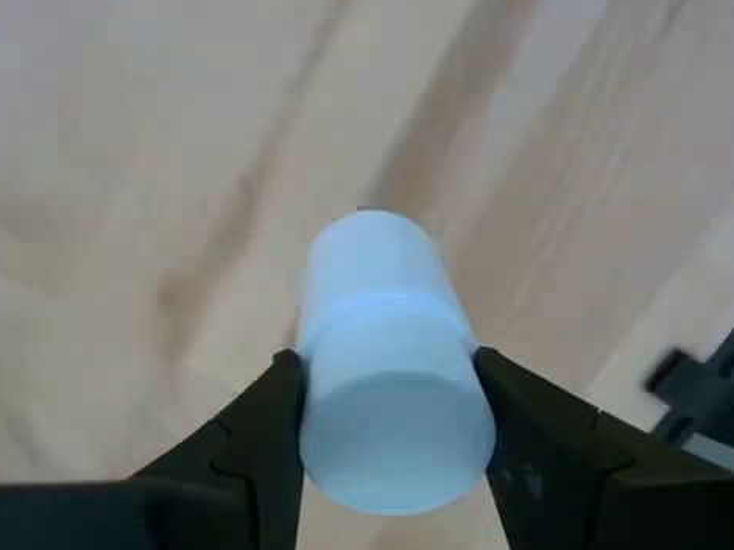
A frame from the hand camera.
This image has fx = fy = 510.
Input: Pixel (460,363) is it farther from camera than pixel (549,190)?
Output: No.
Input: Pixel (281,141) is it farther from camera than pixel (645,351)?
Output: No.
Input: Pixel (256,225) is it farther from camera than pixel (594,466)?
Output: Yes.
